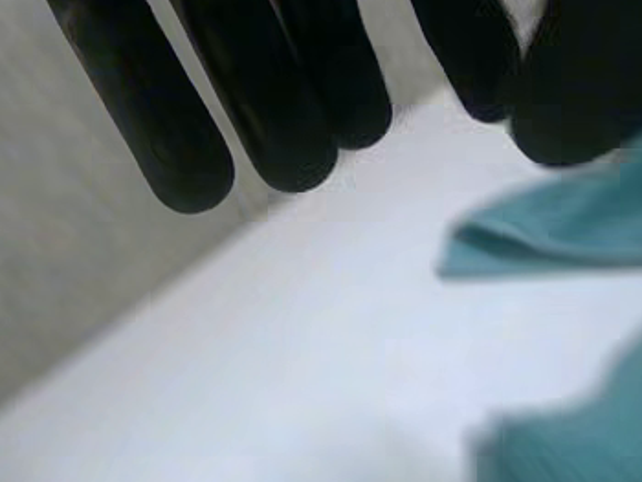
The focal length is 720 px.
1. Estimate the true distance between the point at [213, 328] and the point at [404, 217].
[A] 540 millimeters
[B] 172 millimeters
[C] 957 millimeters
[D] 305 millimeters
[B]
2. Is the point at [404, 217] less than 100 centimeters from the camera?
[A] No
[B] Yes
[B]
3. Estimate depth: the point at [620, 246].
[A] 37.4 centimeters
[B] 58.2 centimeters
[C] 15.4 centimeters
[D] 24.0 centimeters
[A]
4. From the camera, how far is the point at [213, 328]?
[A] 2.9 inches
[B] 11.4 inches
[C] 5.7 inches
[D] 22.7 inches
[D]
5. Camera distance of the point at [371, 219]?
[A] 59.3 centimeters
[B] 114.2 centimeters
[A]
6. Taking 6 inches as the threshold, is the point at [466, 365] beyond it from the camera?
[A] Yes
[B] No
[A]
